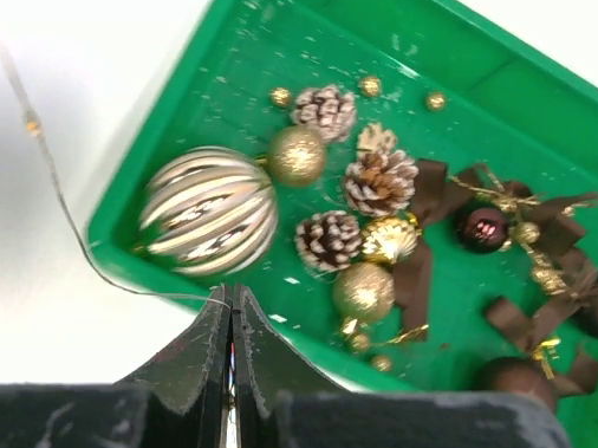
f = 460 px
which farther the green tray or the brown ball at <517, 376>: the green tray
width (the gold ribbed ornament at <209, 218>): 6.7 cm
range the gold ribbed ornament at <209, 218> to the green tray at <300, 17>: 19.3 cm
